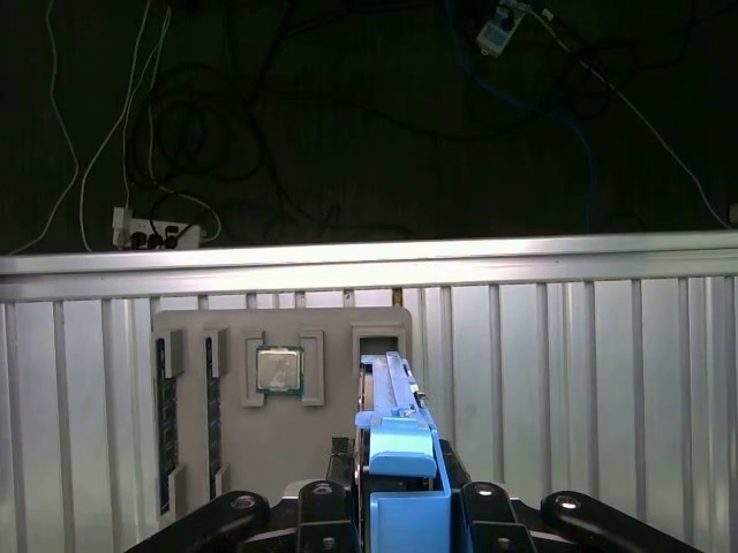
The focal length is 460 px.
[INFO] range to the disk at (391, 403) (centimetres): 16.1
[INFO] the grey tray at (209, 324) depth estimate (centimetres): 36.2
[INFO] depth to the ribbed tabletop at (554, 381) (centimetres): 38.0
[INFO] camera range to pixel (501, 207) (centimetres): 122.7
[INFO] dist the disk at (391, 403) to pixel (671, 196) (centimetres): 138.2
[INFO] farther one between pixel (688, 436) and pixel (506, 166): pixel (506, 166)
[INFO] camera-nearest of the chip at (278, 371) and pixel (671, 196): chip at (278, 371)
